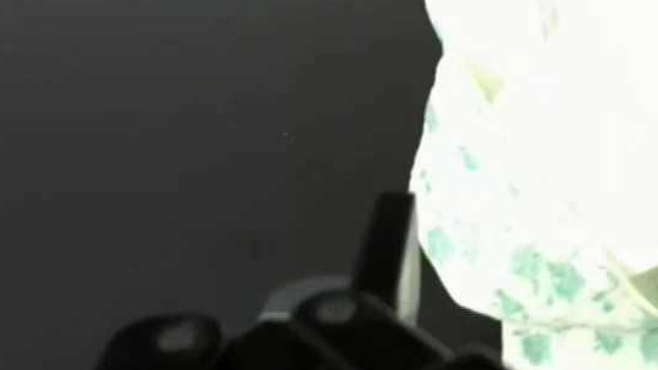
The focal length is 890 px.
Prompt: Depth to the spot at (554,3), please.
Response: The spot at (554,3) sits about 0.303 meters away.

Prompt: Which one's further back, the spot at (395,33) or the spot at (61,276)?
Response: the spot at (61,276)

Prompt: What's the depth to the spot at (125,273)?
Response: 0.410 meters from the camera.

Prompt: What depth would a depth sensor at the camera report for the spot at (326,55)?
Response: Roughly 0.354 meters.

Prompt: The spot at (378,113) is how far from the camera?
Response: 0.353 meters.

